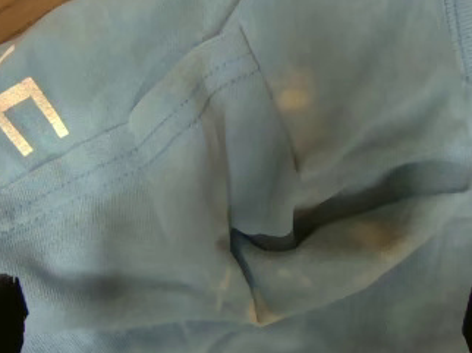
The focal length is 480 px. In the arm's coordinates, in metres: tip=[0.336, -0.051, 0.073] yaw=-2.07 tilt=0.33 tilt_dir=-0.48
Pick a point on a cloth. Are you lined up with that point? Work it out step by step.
Cloth: pixel (244, 170)
Spot straight below the gripper: (246, 211)
Error right in the picture ≈ 0.000 m
Error up in the picture ≈ 0.013 m
Picture right, in the arm's axes = (cos(yaw), sin(yaw)) = (cos(-2.07), sin(-2.07)) = (-0.479, -0.878)
Picture up, in the arm's axes = (-sin(yaw), cos(yaw)) = (0.878, -0.479)
Move = error right · picture right + error up · picture up = 0.000 · (-0.479, -0.878) + 0.013 · (0.878, -0.479) = (0.011, -0.006) m
Goal = tip + move = (0.336, -0.051) + (0.011, -0.006) = (0.347, -0.057) m
Distance to move = √(0.011² + (-0.006)²) = 0.013 m
Lined up (within 0.02 m)? 0.013 < 0.02, so yes
